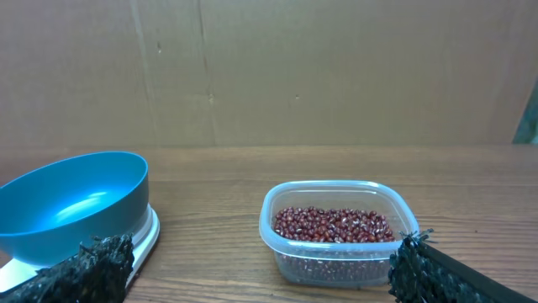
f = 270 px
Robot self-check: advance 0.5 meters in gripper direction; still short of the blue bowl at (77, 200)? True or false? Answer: False
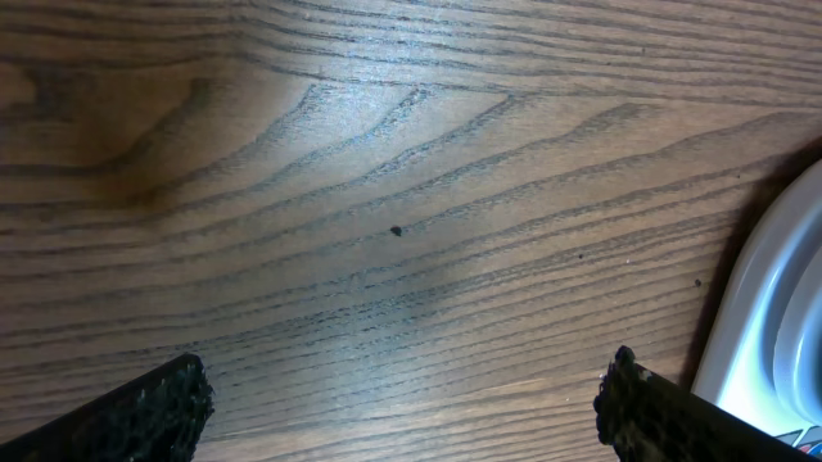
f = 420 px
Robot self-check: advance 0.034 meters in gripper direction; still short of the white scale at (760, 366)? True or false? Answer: True
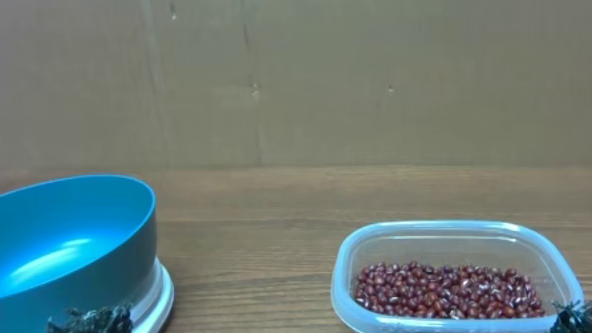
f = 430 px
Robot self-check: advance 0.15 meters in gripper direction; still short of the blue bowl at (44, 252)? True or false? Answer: True
